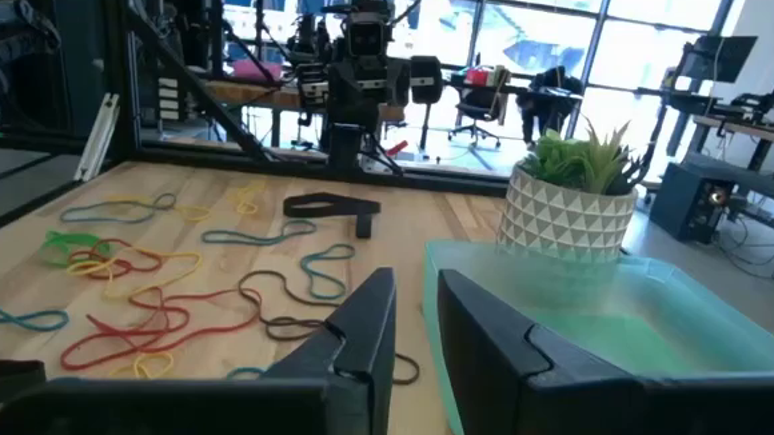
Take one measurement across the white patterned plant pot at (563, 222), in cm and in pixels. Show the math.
Real size ≈ 12.0 cm
Edge pixels: (506, 208), (625, 232)
Size in pixels = √((625 − 506)² + (232 − 208)²) = 121 px
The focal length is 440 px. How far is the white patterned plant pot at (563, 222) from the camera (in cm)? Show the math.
Depth = focal length × real size / size in pixels = 440 × 12.0 / 121 = 43.6 cm
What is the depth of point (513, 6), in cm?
437.5
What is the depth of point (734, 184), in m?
2.980
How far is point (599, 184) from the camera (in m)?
0.427
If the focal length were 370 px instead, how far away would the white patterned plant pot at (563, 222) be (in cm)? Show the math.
Depth = focal length × real size / size in pixels = 370 × 12.0 / 121 = 36.7 cm
